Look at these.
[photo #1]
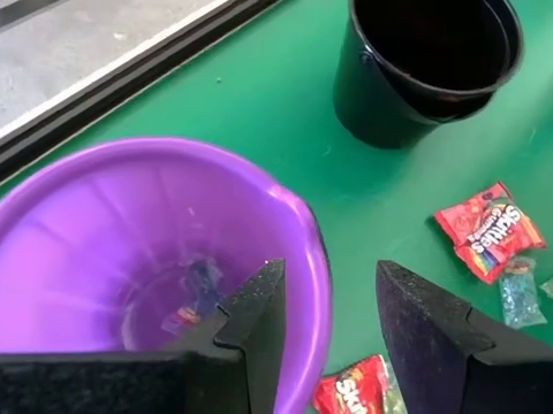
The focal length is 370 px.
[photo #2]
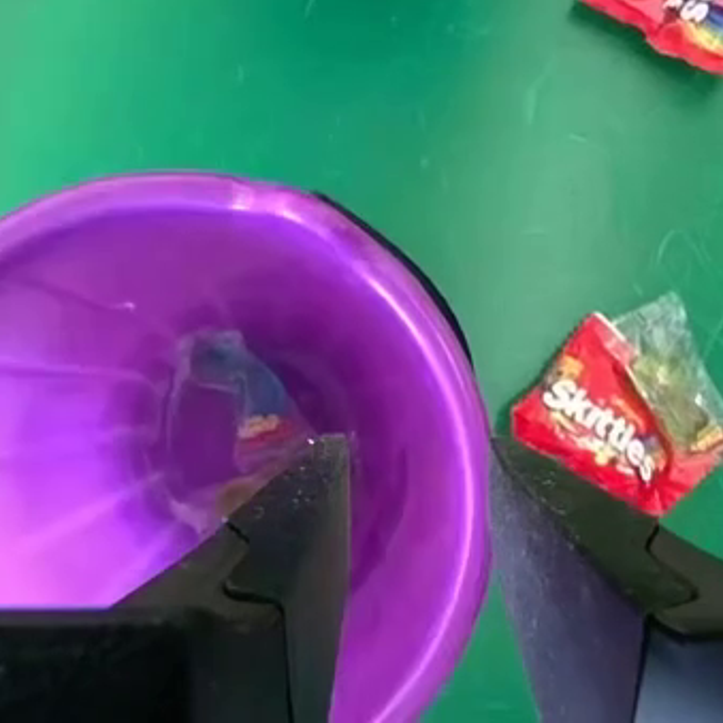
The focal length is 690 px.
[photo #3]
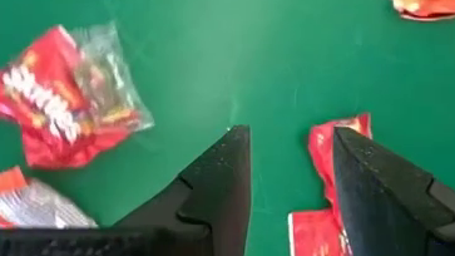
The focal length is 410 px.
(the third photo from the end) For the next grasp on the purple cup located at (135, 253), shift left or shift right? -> left
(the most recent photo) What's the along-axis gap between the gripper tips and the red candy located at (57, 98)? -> 0.137 m
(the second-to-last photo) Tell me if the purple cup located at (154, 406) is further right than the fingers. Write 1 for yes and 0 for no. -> 0
